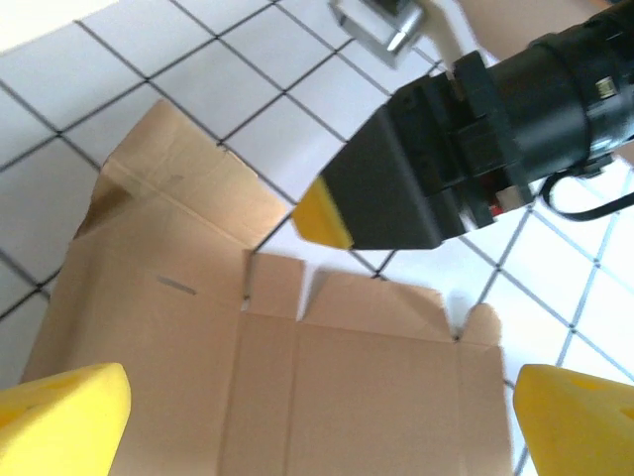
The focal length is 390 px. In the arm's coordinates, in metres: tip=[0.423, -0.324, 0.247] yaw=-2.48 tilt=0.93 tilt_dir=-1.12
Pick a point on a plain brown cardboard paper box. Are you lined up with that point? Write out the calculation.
Plain brown cardboard paper box: at (364, 387)
Where the gripper would land, going straight down: (236, 412)
Error right in the image ≈ 0.105 m
Error up in the image ≈ 0.020 m
Image right, in the arm's axes = (cos(yaw), sin(yaw)) = (cos(-2.48), sin(-2.48)) = (-0.789, -0.614)
Image up, in the arm's axes = (-sin(yaw), cos(yaw)) = (0.614, -0.789)
Move = error right · image right + error up · image up = 0.105 · (-0.789, -0.614) + 0.020 · (0.614, -0.789) = (-0.071, -0.080) m
New position = tip + move = (0.423, -0.324) + (-0.071, -0.080) = (0.352, -0.404) m
Distance to move = √((-0.071)² + (-0.080)²) = 0.107 m
Lined up (within 0.02 m)? 0.107 ≥ 0.02, so no
